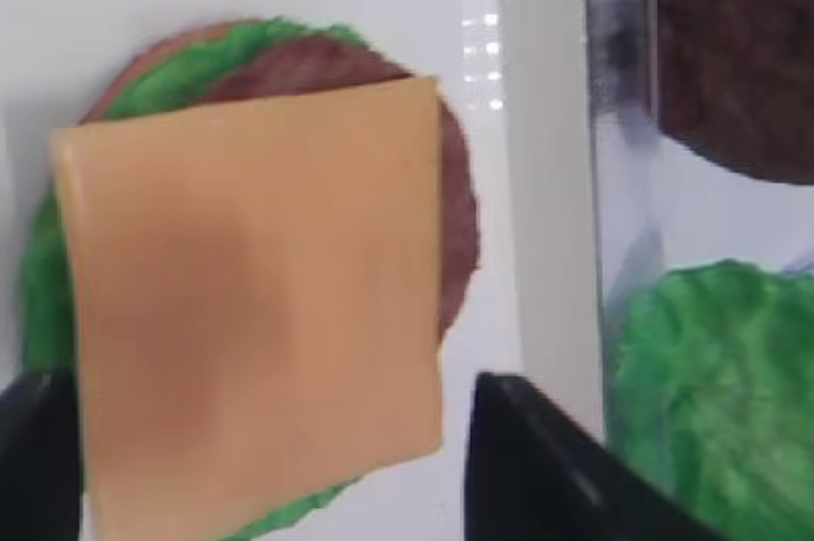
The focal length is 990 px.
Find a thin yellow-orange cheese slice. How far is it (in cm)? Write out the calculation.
Position in the image: (255, 236)
Edge pixels: (242, 103), (284, 501)
Apparent size = sqrt((284 - 242)^2 + (501 - 103)^2) = 400 px
Actual size ≈ 8.3 cm
Depth = focal length * actual size / apparent size = 990 * 8.3 / 400 = 20.5 cm
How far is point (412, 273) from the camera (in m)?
0.22
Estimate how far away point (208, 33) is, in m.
0.21
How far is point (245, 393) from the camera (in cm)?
19.7
